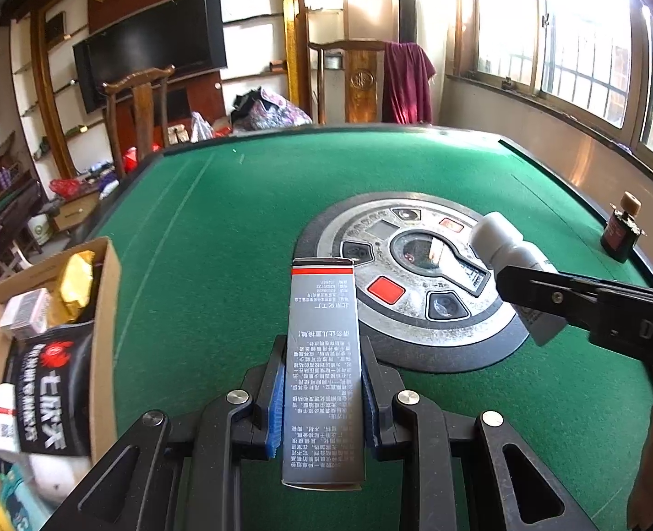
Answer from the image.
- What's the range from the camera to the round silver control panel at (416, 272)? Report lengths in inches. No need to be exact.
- 9 inches
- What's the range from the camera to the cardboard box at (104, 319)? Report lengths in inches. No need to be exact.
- 7 inches
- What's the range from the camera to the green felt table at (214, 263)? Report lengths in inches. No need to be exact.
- 9 inches
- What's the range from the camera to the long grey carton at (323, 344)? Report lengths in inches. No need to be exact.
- 4 inches
